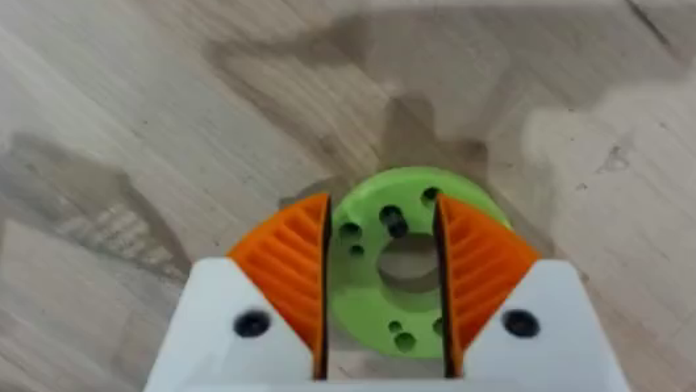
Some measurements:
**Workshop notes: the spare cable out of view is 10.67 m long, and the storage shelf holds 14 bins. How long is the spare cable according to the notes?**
The notes say the spare cable is 10.67 m long.

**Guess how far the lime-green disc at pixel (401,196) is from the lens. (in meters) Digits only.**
0.196

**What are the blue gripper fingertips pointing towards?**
The fingertips are orange, not blue; they point towards a green disc.

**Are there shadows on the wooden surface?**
Yes, there are shadows on the wooden surface.

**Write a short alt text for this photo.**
Gripper above a round part on wood

